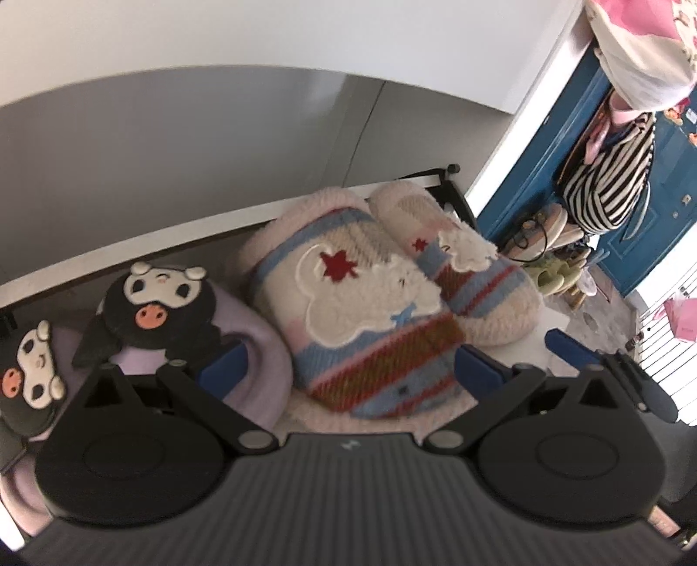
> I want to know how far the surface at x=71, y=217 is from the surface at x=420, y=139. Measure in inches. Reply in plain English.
The estimated distance from the surface at x=420, y=139 to the surface at x=71, y=217 is 15.1in.
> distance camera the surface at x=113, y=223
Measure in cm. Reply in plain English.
The distance between the lens and the surface at x=113, y=223 is 26.6cm.
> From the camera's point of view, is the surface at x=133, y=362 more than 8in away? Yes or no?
No.
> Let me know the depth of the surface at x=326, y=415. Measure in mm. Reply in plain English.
Along the camera's viewing axis, the surface at x=326, y=415 is 151mm out.
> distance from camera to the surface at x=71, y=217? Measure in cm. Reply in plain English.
The surface at x=71, y=217 is at a depth of 22.3cm.
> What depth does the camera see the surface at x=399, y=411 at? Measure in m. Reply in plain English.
The range from the camera to the surface at x=399, y=411 is 0.145m.
